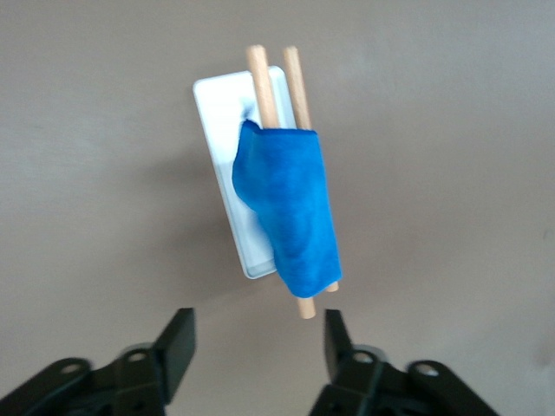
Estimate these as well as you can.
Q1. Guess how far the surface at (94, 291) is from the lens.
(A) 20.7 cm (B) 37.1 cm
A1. (B) 37.1 cm

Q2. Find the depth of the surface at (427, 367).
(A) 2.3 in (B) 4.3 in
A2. (B) 4.3 in

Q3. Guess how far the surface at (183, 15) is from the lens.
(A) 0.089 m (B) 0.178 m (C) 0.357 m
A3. (C) 0.357 m

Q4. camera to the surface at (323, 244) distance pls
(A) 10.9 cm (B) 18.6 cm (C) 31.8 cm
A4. (C) 31.8 cm

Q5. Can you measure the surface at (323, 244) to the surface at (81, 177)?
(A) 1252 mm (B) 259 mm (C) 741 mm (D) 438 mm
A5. (B) 259 mm

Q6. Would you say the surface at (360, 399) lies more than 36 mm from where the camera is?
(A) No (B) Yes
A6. (B) Yes

